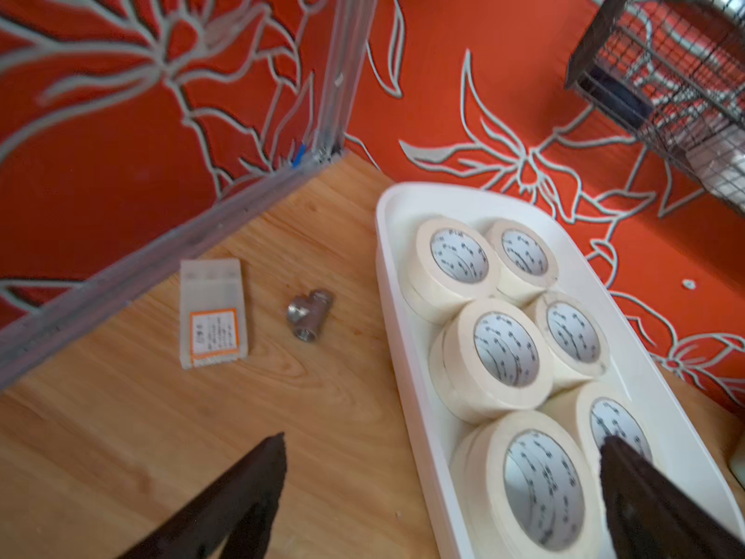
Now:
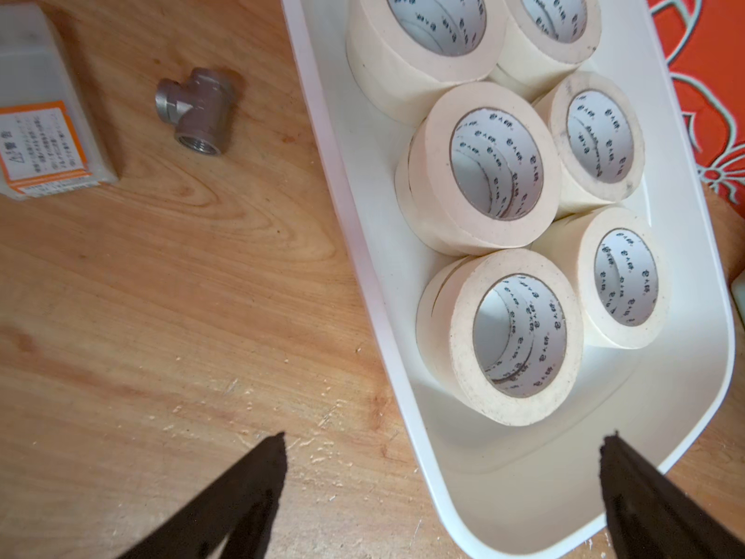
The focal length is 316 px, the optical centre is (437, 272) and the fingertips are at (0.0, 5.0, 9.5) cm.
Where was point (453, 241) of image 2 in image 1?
[478, 404]
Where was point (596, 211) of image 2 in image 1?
[582, 385]
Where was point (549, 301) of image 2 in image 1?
[561, 459]
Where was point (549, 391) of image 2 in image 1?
[578, 549]
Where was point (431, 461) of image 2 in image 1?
out of view
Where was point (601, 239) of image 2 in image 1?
[591, 406]
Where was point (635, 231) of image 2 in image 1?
[617, 401]
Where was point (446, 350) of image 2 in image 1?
[483, 498]
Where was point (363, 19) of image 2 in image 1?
[417, 262]
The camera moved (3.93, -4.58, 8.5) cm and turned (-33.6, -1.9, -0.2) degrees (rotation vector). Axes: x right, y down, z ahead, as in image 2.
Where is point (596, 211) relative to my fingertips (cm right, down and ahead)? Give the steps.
In image 1: (582, 385)
Lens distortion: small, but non-square pixels can throw off triangulation
Depth ≈ 26.4 cm
Right of the camera ≈ 13.2 cm
Down from the camera ≈ -4.8 cm
From the fingertips = (right, down, depth) - fingertips = (13.2, -4.8, 26.4) - (0.0, 5.0, 9.5) = (13.2, -9.8, 16.9) cm
Between the fingers? no
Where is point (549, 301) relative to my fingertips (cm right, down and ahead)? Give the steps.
In image 1: (561, 459)
Lens distortion: small, but non-square pixels can throw off triangulation
Depth ≈ 23.1 cm
Right of the camera = (x - centre x) × depth / focal length = (549 - 437) × 23.1 / 316 = 8.2 cm
Down from the camera = (y - centre y) × depth / focal length = (301 - 272) × 23.1 / 316 = 2.1 cm
From the fingertips = (right, down, depth) - fingertips = (8.2, 2.1, 23.1) - (0.0, 5.0, 9.5) = (8.2, -2.9, 13.6) cm
Between the fingers? no
